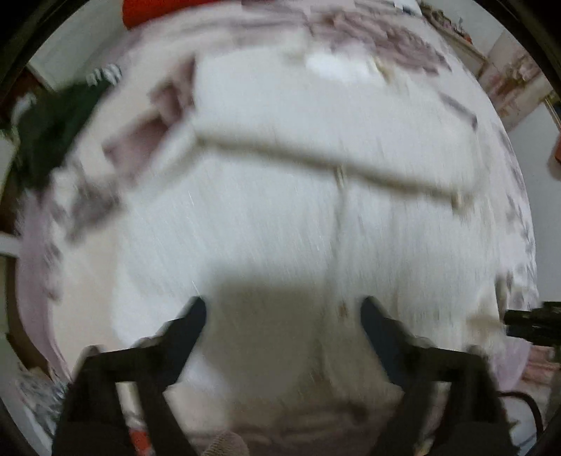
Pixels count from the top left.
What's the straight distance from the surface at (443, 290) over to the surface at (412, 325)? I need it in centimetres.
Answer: Approximately 5.6 centimetres.
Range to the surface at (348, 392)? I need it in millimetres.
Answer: The surface at (348, 392) sits about 192 millimetres away.
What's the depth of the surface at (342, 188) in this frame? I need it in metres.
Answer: Around 0.226 metres.
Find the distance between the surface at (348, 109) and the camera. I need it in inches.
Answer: The surface at (348, 109) sits about 10.1 inches away.
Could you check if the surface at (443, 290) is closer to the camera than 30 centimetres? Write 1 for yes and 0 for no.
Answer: 1
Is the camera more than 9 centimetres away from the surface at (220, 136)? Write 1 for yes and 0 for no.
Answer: 1
